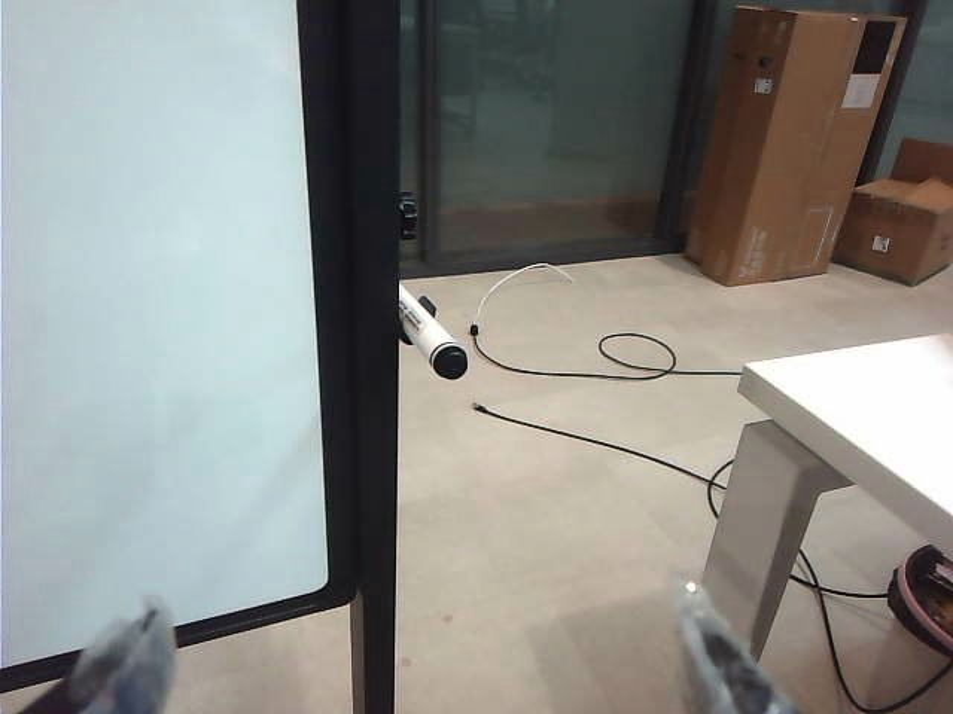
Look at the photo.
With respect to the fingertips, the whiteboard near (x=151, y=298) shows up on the left side of the frame.
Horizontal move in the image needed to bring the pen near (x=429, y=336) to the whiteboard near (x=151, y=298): left.
